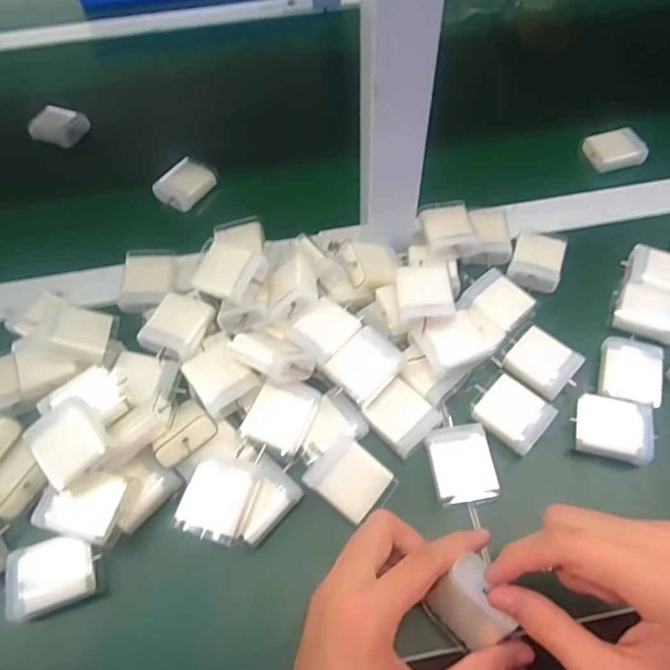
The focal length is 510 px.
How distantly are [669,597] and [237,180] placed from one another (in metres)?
0.74

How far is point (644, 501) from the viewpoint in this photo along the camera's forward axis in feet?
1.13

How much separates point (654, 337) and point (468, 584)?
0.25 m

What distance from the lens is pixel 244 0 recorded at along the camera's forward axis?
2.367ft

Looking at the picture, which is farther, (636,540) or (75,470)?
(75,470)

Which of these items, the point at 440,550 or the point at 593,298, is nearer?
the point at 440,550

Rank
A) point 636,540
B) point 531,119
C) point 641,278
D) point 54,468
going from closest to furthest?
1. point 636,540
2. point 54,468
3. point 641,278
4. point 531,119

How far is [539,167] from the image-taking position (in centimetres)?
142.5

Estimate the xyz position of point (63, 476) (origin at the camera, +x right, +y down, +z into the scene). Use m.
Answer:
(-0.166, 0.087, 0.319)

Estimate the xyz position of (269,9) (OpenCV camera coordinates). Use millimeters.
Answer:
(-90, -452, 705)

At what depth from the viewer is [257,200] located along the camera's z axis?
2.635 ft

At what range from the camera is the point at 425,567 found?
10.63 inches

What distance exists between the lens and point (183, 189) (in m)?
0.50

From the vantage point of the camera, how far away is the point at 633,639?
0.753ft

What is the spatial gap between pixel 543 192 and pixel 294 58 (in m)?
1.00

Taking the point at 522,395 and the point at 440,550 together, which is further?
the point at 522,395

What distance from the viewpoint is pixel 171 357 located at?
1.284 feet

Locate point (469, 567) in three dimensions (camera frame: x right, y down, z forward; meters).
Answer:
(0.074, 0.128, 0.279)

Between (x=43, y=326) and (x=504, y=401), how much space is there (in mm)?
332

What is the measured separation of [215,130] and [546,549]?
0.72m

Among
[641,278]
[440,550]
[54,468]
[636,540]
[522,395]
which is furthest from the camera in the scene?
[641,278]

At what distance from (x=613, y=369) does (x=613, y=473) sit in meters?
0.08

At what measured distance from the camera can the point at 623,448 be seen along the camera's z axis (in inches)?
13.53
